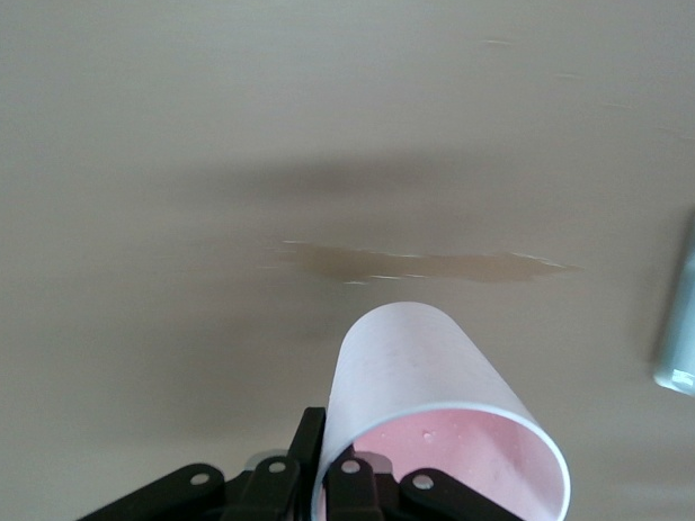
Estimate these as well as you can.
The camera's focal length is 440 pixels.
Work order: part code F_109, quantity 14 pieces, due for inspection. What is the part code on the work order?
F_109
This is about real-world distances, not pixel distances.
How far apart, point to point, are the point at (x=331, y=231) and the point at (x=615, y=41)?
0.275 meters
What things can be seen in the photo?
A white cup with a pink inside, black gripper fingers, a brownish spill and part of a bluish-grey object at the right edge.
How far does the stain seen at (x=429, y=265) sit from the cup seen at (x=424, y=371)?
0.281 meters
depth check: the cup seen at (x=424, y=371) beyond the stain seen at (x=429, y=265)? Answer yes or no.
no
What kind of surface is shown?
It is a plain, smooth, light grey or off-white surface.
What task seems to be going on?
The gripper seems to be holding a tilted cup near a spill, perhaps after pouring or while picking it up.
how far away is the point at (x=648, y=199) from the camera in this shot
0.396 meters
